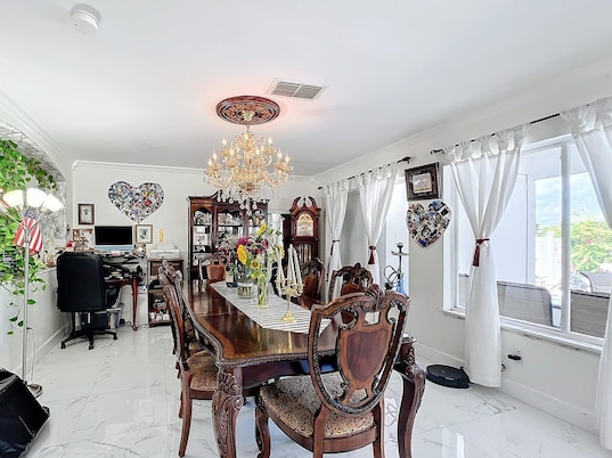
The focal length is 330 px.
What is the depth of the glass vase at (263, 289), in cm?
235.4
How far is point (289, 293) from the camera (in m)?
2.035
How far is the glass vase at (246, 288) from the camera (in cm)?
267.0
